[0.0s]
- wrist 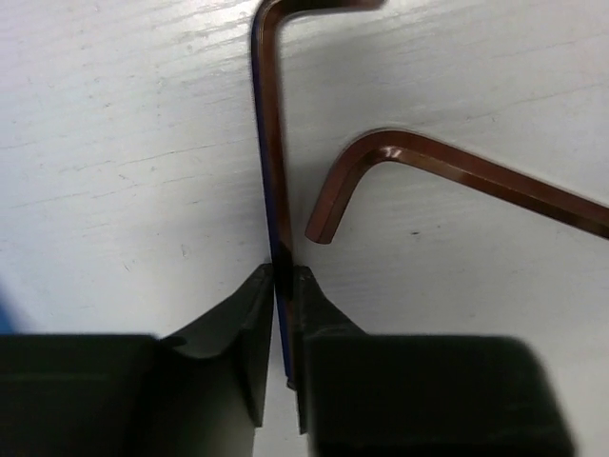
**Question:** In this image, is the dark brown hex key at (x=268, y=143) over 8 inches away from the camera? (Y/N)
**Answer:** N

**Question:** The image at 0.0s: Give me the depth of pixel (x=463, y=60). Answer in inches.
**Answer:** approx. 4.3 inches

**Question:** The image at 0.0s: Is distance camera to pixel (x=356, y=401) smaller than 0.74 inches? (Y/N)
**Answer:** N

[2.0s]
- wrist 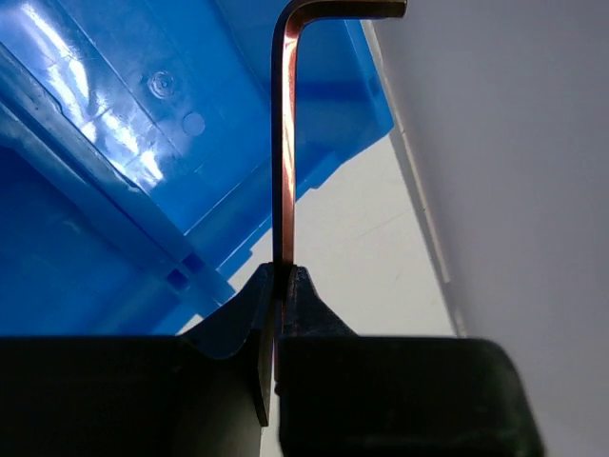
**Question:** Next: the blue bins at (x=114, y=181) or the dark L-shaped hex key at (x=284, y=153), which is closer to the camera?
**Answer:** the dark L-shaped hex key

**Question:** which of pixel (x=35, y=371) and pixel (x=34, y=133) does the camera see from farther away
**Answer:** pixel (x=34, y=133)

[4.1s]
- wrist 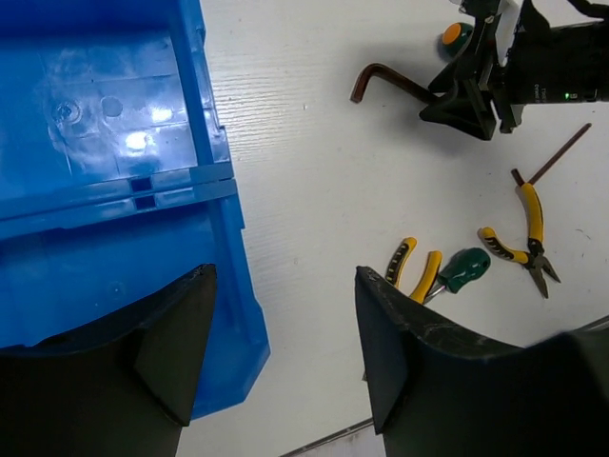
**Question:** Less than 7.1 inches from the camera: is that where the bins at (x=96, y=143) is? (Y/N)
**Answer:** N

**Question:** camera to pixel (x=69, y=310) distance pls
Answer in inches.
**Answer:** approx. 12.4 inches

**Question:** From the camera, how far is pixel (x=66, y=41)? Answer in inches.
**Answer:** approx. 11.5 inches

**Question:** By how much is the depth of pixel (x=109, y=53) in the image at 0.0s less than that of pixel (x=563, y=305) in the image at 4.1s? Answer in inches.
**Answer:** 15.8 inches

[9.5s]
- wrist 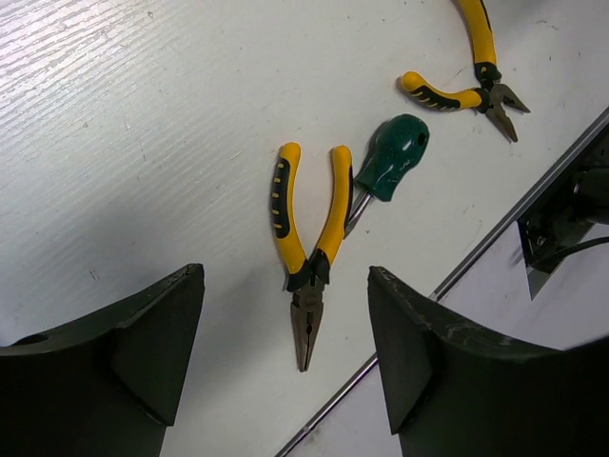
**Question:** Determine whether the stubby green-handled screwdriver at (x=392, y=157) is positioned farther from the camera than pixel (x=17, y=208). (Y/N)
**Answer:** Y

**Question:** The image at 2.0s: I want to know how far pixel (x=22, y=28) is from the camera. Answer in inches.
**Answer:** approx. 7.7 inches

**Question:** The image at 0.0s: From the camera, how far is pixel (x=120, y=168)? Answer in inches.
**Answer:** approx. 5.3 inches

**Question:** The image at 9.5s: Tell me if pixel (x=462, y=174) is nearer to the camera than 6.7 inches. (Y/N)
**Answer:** N

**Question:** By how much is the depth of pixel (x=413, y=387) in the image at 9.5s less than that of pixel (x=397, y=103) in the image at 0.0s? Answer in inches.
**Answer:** 1.1 inches

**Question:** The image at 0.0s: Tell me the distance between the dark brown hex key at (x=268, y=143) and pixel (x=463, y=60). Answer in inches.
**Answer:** approx. 2.5 inches

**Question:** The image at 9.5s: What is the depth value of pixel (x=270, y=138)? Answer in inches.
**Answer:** approx. 9.1 inches

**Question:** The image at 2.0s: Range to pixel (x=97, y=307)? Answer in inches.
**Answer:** approx. 10.4 inches

